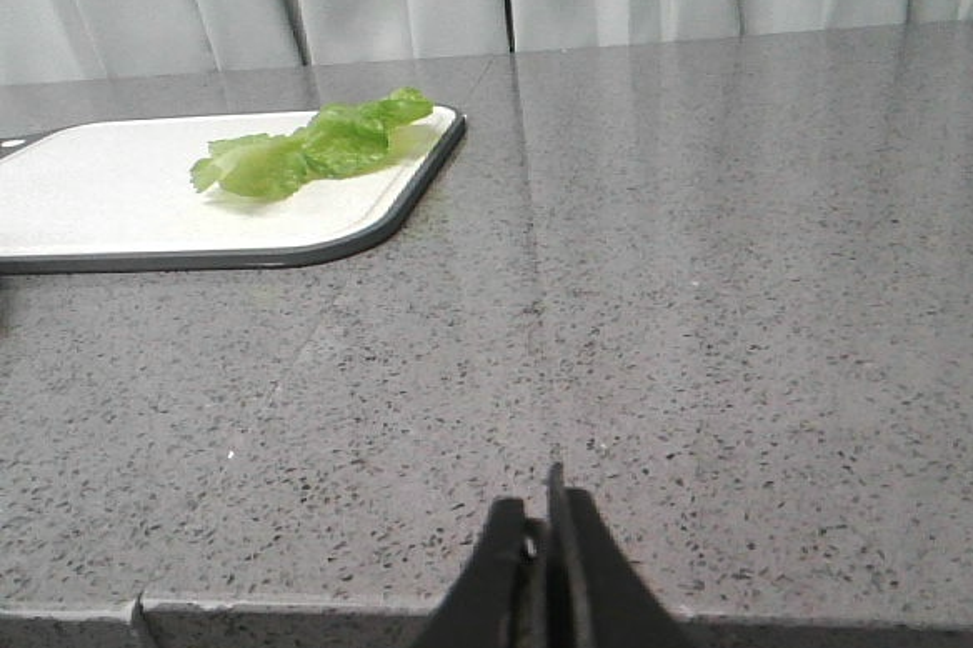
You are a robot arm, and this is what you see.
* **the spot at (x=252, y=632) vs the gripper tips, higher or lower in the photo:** Lower
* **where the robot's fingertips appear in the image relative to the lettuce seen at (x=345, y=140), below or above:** Below
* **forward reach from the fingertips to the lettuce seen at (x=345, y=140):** 372 mm
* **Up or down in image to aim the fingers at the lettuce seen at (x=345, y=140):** Up
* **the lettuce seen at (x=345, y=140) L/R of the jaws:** Left
